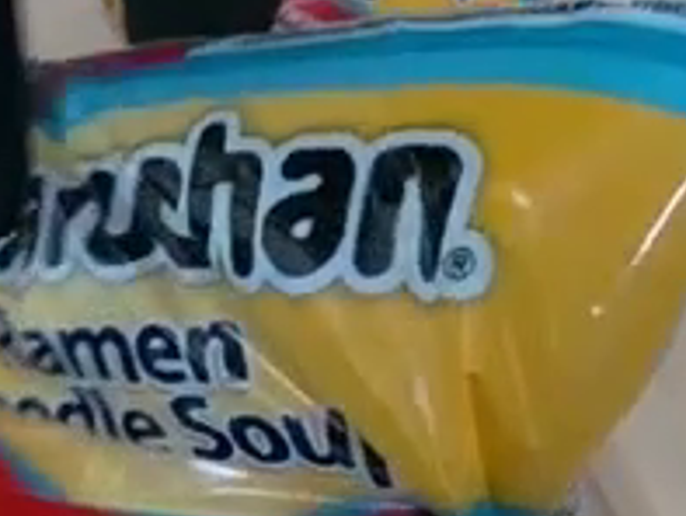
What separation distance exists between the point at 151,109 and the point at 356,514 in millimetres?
46

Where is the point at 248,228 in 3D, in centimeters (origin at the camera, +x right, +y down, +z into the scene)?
(-0.9, -0.3, 10.9)

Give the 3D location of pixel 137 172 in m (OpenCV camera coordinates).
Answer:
(-0.021, -0.009, 0.117)

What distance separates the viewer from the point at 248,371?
0.111m

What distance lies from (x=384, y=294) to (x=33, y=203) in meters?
0.046

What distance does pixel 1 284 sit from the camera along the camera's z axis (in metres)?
0.127

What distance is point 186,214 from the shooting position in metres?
0.113

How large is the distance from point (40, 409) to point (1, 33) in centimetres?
4.1

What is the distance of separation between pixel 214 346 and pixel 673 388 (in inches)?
8.32

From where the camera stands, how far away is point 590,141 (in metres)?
0.097

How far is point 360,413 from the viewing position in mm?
103

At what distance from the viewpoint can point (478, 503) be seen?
9.6 cm

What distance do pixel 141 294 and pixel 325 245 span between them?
0.075 feet

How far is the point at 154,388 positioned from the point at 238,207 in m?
0.022

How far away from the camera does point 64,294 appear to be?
0.122m

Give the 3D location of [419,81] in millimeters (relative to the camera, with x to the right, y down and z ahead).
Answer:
(7, -16, 103)

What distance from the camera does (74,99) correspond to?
123 mm

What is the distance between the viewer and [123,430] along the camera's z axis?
0.120 m
